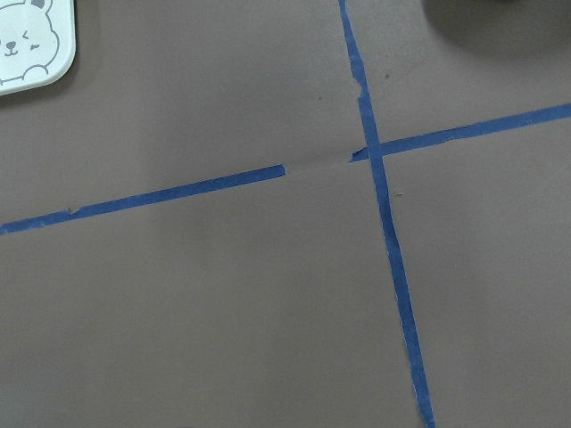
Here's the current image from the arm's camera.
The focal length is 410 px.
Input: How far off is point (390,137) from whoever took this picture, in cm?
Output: 32
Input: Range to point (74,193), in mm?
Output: 366
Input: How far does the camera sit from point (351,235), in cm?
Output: 32
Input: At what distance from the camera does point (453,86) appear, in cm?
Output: 32
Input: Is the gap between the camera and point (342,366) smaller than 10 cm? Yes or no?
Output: no
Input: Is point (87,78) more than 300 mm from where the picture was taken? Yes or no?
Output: yes
